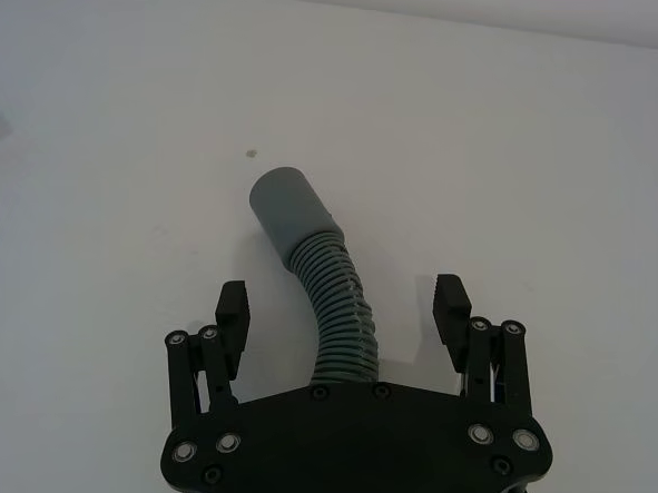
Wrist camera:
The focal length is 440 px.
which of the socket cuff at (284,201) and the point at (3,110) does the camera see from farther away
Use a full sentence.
Comparing the point at (3,110) and the socket cuff at (284,201), the more distant object is the point at (3,110).
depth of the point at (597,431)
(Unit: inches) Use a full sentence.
The distance from the camera to the point at (597,431) is 6in.
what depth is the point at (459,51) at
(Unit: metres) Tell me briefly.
The camera is separated from the point at (459,51) by 0.27m.
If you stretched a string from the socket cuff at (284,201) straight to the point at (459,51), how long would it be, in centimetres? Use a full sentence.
The distance from the socket cuff at (284,201) to the point at (459,51) is 17cm.
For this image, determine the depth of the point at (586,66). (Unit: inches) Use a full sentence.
The distance between the lens and the point at (586,66) is 10in.
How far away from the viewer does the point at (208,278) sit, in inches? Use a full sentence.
The point at (208,278) has a depth from the camera of 7in.
